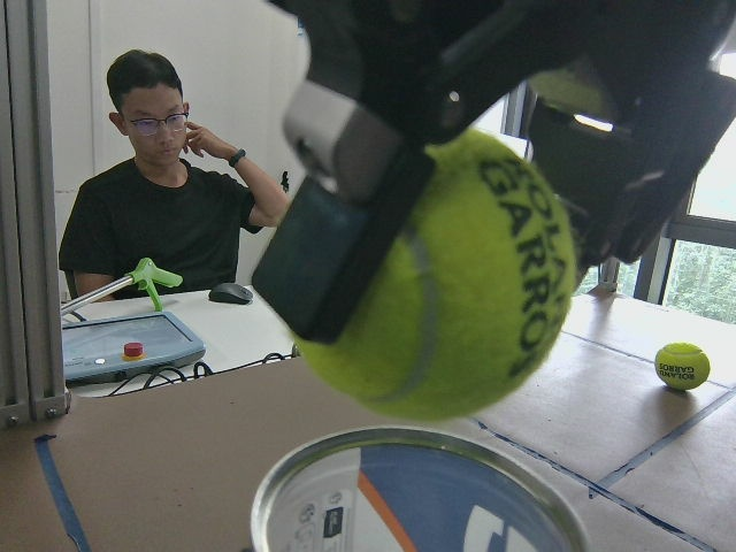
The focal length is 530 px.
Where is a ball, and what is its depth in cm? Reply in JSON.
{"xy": [461, 311], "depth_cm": 12.9}
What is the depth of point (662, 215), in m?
0.18
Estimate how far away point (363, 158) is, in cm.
11.1
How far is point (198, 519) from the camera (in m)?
0.42
